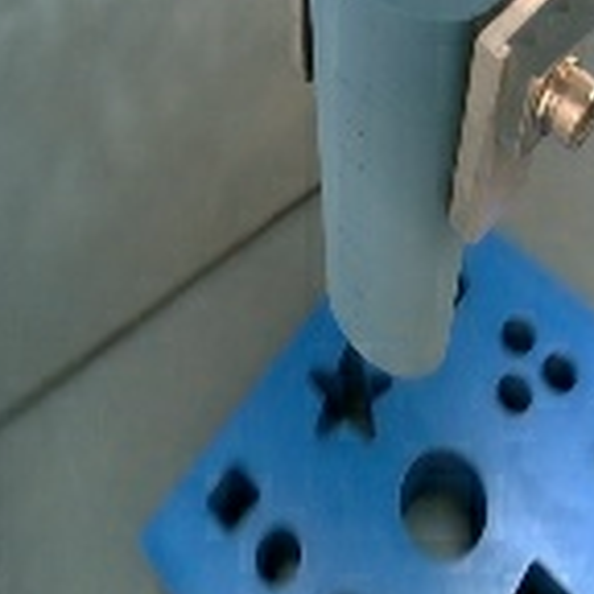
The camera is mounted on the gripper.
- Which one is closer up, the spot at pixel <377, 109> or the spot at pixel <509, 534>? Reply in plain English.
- The nearer one is the spot at pixel <377, 109>.
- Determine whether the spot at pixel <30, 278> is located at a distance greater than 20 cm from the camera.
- yes
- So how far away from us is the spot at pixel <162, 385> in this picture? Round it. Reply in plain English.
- Roughly 42 cm from the viewpoint.
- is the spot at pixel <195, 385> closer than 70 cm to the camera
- yes
